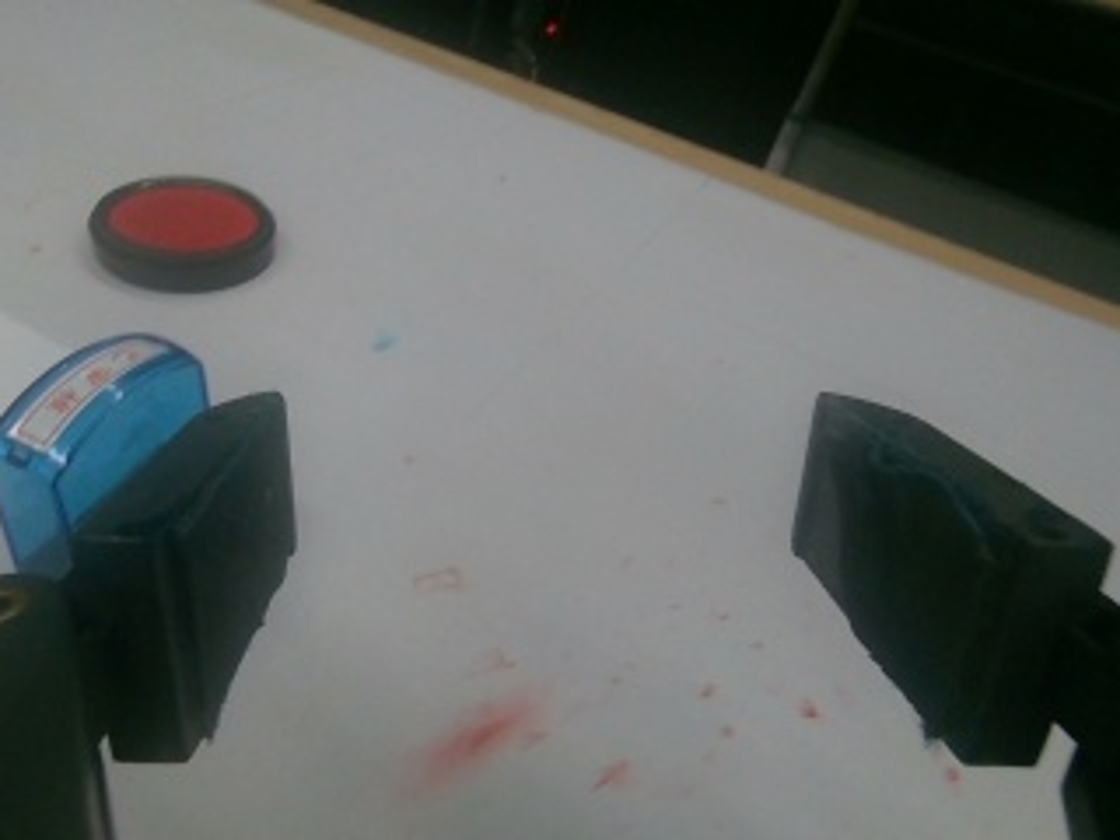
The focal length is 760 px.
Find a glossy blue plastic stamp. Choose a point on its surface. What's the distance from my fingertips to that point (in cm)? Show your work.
Where the fingertips would meet: at (545, 464), depth ≈ 11.2 cm
Glossy blue plastic stamp: at (106, 407), depth ≈ 15.5 cm
Ahead = object depth - fingertip depth = 15.5 - 11.2 = 4.3 cm
Right of the fingertips ≈ -8.6 cm
Down from the fingertips ≈ -0.9 cm
Straight-line distance = √(ahead² + right² + down²) = √(4.3² + (-8.6)² + (-0.9)²) = 9.7 cm
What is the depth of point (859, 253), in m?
0.413
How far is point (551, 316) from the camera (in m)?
0.314
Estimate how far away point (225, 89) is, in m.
0.430
